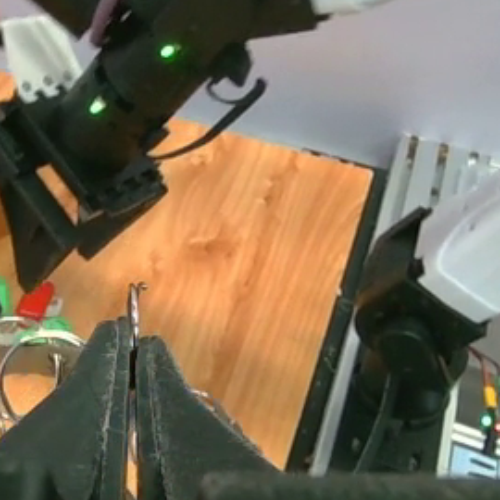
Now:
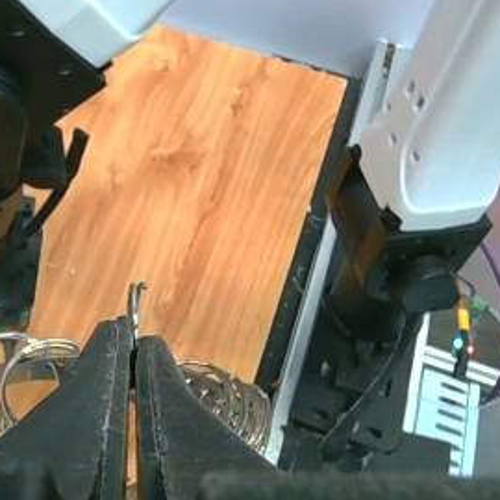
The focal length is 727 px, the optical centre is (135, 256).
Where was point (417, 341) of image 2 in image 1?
[445, 418]
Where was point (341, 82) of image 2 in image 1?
[367, 173]
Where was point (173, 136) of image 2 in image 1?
[209, 225]
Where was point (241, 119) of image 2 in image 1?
[273, 209]
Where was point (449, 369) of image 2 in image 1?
[478, 446]
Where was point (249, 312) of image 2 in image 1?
[282, 390]
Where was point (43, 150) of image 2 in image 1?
moved
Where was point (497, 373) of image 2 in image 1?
out of view
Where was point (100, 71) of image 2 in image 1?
moved
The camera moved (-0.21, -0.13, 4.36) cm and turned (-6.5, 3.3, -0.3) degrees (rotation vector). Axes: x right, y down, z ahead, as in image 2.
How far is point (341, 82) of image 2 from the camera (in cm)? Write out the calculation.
In image 1: (367, 173)
Lens distortion: small
Corrected for the turn = (367, 173) rotated by (6.5, -3.3, 0.3) degrees = (326, 91)
Parallax in x = 326 − 341 = -15 px
Pixels from centre = 326 − 135 = 191 px
Depth = (focal length × move right − pixels from centre × move ahead) ÷ parallax = (727 × (-0.21) − 191 × 4.36) ÷ (-15) = (-152.67 − 832.76) ÷ (-15) = -985.43 ÷ (-15) = 65.7 cm
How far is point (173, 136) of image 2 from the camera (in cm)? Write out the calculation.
In image 1: (209, 225)
Lens distortion: small
Corrected for the turn = (209, 225) rotated by (6.5, -3.3, 0.3) degrees = (168, 142)
Parallax in y = 142 − 136 = 6 px, too small to triangulate
Depth ≈ 60.8 cm
